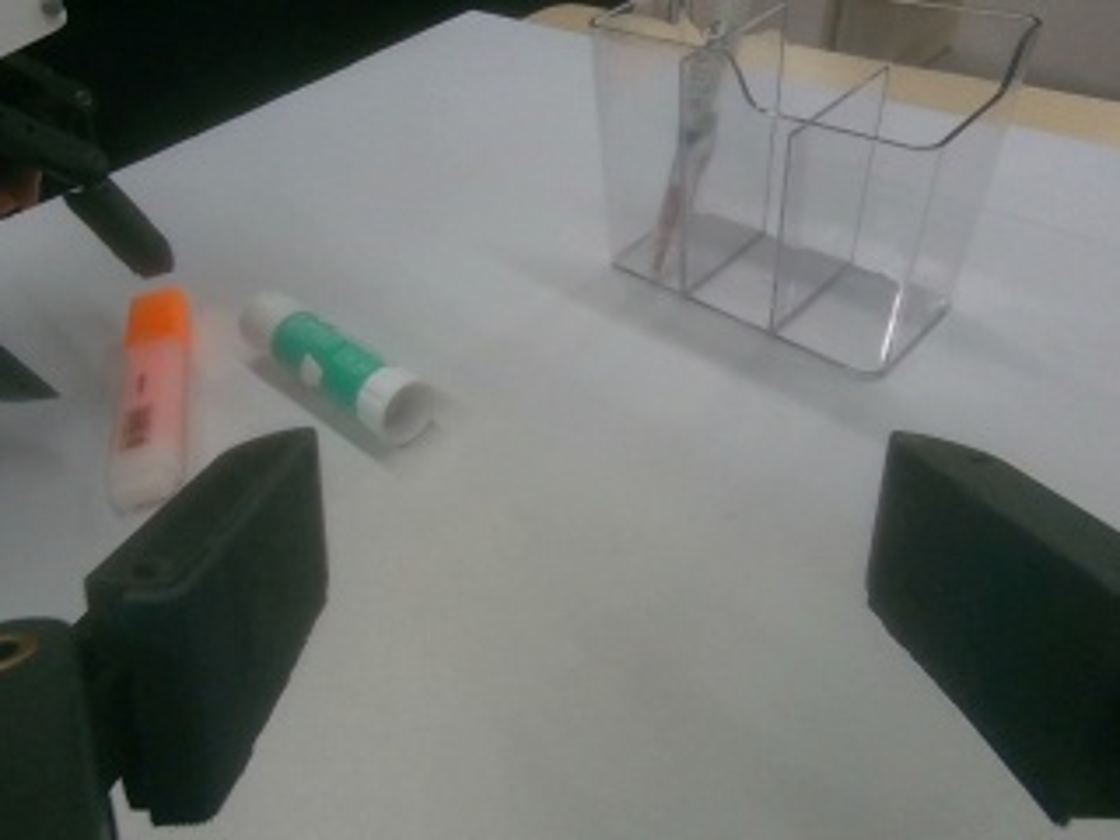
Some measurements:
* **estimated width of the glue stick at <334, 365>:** 2 cm.
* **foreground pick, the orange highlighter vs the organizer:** The organizer.
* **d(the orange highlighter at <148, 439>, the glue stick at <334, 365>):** 7 cm.
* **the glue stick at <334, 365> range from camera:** 27 cm.
